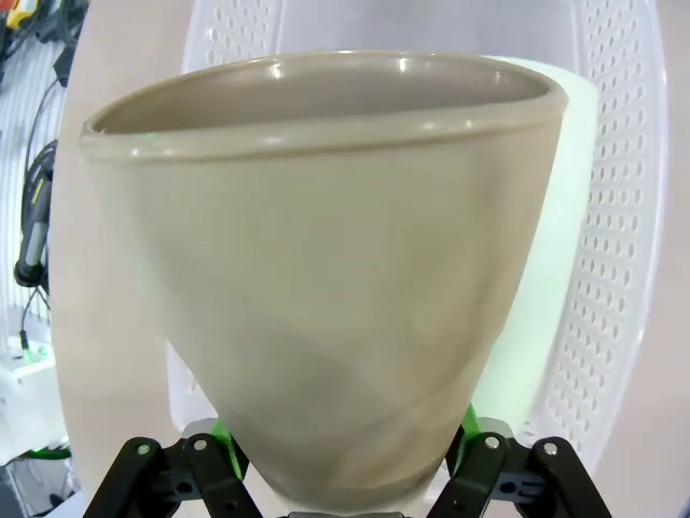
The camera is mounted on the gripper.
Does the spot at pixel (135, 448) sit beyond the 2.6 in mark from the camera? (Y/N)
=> Y
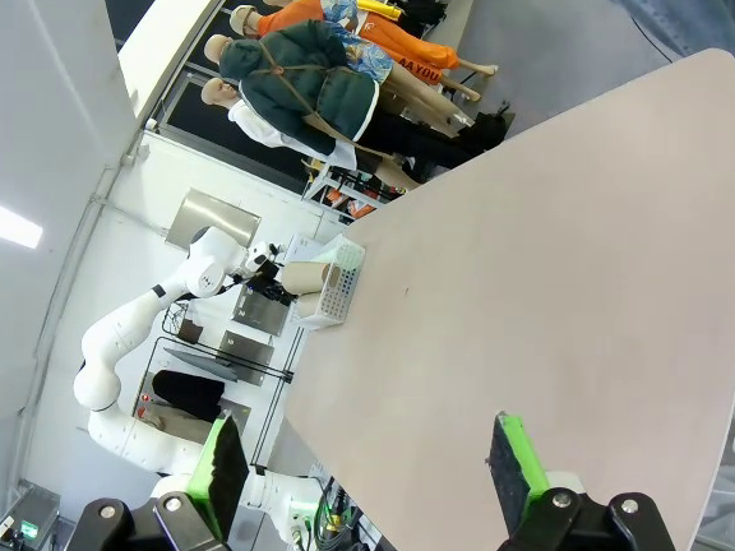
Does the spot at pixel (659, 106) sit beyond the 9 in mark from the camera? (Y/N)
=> Y
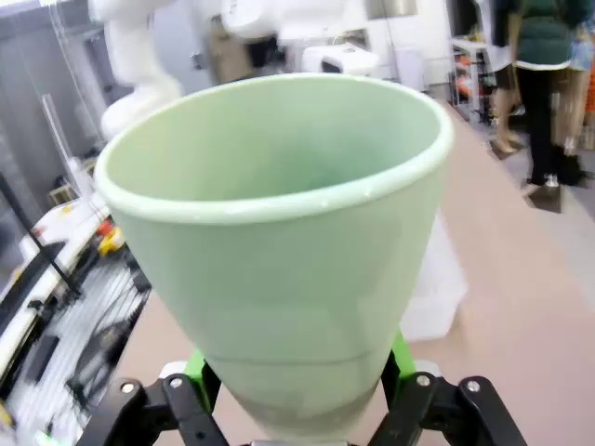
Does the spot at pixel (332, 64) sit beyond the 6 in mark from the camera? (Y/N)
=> Y
